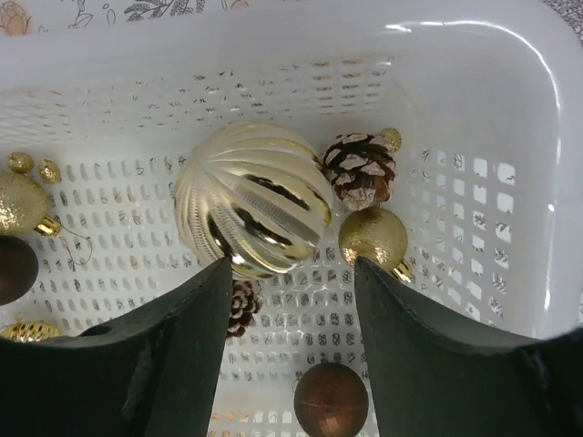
Query: How far does the glossy dark brown bauble at 19,263 sit to either side of the jaws? Answer in a sentence.
Result: Taken left-right from the claw, the glossy dark brown bauble at 19,263 is located 17.1 centimetres to the left.
Query: Is the arm lined up on the brown pine cone at 359,163, give or take 2.5 centimetres?
Result: No
